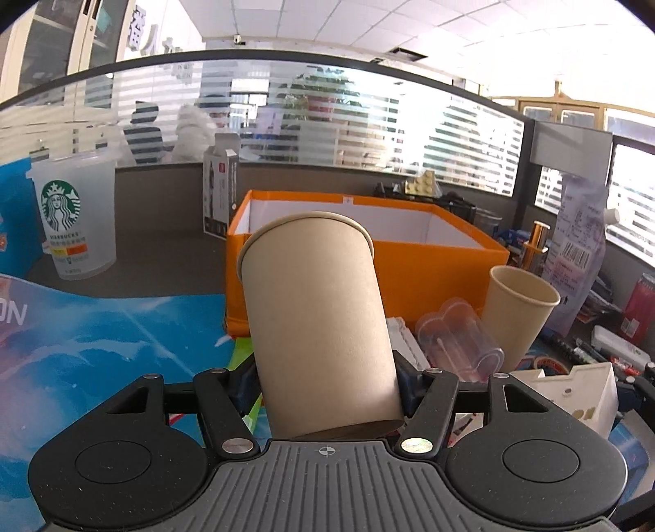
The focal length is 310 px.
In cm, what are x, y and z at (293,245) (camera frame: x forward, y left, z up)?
(12.0, 1.4, 1.4)

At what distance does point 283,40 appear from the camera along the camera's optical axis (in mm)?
3613

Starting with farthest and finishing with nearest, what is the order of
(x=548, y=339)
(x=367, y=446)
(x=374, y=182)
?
(x=374, y=182) → (x=548, y=339) → (x=367, y=446)

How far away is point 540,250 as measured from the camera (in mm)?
389

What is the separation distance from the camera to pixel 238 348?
10.36 inches

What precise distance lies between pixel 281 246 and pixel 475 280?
0.24 metres

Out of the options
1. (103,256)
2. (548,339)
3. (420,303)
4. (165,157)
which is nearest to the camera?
(420,303)

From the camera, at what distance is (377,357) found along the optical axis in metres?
0.10

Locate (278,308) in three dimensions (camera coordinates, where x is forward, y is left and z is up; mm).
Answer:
(110, 18, -10)

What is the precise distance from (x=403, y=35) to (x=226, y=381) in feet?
15.14

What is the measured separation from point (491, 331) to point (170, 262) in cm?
42.3

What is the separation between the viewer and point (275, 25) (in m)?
3.05

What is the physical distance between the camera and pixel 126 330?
25.9cm

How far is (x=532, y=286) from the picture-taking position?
0.26 meters

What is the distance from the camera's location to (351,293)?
4.45 inches

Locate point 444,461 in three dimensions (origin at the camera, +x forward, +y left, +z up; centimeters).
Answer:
(5.6, -2.6, -4.0)

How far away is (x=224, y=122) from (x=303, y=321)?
502 mm

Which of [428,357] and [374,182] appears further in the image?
[374,182]

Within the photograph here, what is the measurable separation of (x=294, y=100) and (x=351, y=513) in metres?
0.57

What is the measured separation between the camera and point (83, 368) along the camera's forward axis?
0.20 meters

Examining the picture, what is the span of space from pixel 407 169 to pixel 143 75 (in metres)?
0.55

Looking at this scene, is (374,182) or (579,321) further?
(374,182)

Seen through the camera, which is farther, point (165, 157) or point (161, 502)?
point (165, 157)
